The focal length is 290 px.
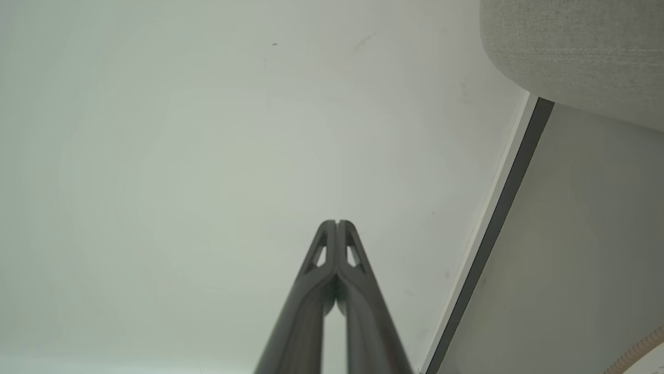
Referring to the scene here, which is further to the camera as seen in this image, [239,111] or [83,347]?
[83,347]

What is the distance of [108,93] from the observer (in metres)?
0.563

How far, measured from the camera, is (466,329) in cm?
84.0

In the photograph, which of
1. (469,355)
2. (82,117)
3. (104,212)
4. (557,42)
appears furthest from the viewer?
(469,355)

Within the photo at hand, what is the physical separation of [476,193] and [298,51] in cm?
50.7

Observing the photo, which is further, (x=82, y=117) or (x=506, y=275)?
(x=506, y=275)

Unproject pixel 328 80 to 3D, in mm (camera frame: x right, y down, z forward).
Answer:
(-8, -204, 569)

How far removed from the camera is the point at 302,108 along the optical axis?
58.9 cm

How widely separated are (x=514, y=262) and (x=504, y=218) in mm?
114

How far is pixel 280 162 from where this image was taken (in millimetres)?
636

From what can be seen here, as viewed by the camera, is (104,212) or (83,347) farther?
(83,347)

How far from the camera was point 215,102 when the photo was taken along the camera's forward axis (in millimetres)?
579

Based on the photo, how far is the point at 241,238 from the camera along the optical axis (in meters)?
0.714

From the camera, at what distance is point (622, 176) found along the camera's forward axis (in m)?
0.442

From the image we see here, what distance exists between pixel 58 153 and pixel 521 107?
3.218ft

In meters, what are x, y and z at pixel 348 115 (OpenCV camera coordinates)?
(0.032, -0.144, 0.599)

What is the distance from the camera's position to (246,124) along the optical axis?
1.967ft

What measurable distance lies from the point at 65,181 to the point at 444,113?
2.725ft

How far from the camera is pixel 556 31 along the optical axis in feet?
0.702

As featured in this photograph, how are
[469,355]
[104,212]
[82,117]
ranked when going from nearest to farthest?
[82,117], [104,212], [469,355]

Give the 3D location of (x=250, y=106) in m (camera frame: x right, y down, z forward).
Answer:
(-0.161, -0.158, 0.585)

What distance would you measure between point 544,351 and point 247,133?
77.2 centimetres

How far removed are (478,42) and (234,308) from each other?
881 mm
